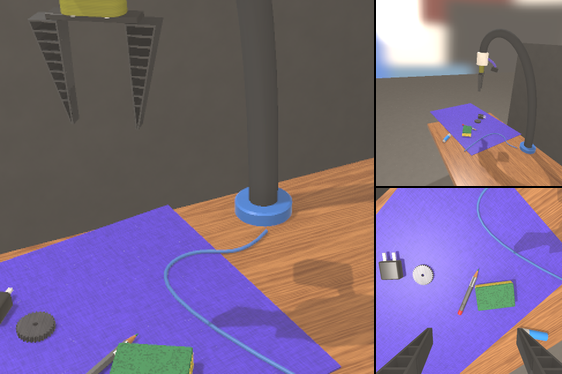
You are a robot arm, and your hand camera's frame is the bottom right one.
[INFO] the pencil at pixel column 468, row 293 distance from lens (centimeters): 42.8
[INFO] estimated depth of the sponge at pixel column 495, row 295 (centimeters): 40.9
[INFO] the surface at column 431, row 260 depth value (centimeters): 42.3
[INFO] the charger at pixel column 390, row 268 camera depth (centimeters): 40.6
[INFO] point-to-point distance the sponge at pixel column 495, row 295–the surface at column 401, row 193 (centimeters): 30.5
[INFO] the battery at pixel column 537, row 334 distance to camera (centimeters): 44.0
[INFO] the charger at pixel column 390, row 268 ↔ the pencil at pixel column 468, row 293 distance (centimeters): 18.4
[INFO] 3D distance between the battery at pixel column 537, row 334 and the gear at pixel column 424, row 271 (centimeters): 31.8
